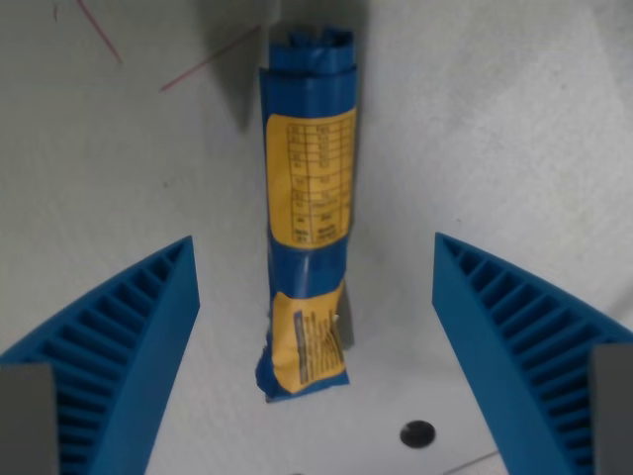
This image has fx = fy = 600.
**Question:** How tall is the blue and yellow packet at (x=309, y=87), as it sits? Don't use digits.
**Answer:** Thirty-six millimetres.

